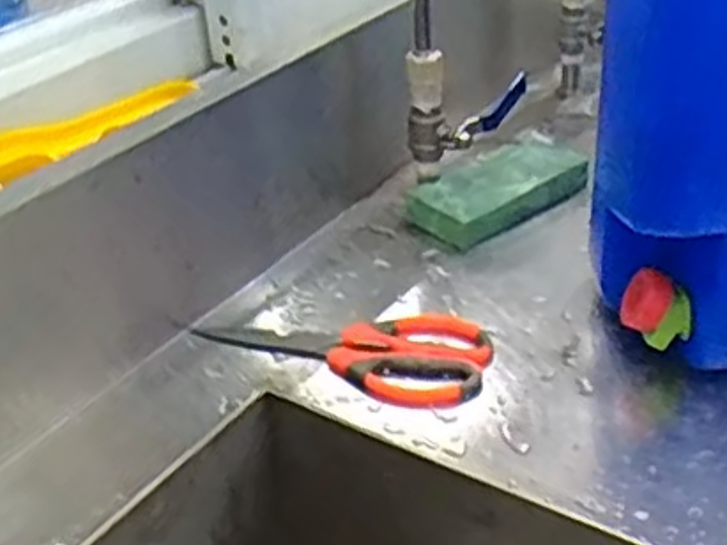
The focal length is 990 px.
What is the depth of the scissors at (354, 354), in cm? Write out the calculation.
Edge pixels: (189, 333), (487, 333)
True size across the line of sight ≈ 20.4 cm
Size in the image = 487 - 189 = 298 px
Depth = focal length · true size / size in the image = 990 · 20.4 / 298 = 67.8 cm
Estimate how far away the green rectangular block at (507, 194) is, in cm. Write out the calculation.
Edge pixels: (417, 228), (574, 150)
True size across the line of sight ≈ 14.8 cm
Size in the image = √((574 - 417)² + (228 - 150)²) = 175 px
Depth = focal length · true size / size in the image = 990 · 14.8 / 175 = 83.7 cm
